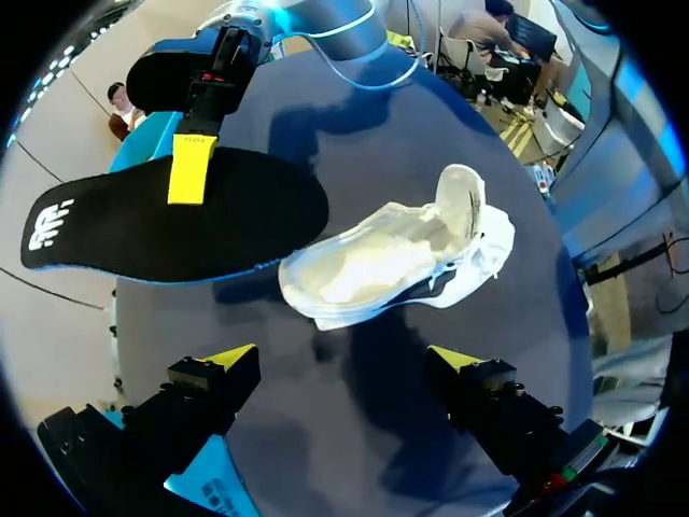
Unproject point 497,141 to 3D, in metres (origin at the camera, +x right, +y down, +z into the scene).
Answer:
(0.313, -0.247, 0.331)

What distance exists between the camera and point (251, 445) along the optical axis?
0.238 m

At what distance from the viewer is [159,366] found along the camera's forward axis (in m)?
0.293

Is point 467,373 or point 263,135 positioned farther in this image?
point 263,135

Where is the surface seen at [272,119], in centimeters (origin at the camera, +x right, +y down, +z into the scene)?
(-16.0, -33.3, 43.0)

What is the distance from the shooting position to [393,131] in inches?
14.36

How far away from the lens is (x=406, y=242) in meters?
0.267

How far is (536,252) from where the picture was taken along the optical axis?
0.861 feet

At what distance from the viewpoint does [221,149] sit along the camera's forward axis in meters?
0.122

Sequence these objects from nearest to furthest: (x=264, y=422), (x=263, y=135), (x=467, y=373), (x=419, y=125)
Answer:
(x=467, y=373) < (x=264, y=422) < (x=419, y=125) < (x=263, y=135)

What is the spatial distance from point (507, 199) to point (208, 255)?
0.405 meters

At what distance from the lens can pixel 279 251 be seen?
12.5 cm

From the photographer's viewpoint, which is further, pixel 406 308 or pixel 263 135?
pixel 263 135

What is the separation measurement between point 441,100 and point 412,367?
1.760ft

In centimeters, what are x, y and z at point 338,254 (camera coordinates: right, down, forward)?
(-0.4, -1.0, 23.4)

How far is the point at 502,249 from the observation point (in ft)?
0.672

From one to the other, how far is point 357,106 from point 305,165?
198 mm

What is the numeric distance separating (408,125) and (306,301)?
37.9cm

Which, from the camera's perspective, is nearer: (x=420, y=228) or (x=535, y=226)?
(x=420, y=228)

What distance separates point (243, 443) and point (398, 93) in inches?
29.16

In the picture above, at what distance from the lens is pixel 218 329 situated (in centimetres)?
30.0

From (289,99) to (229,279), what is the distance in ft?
1.493

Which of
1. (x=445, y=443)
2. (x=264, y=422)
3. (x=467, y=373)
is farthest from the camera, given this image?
(x=264, y=422)
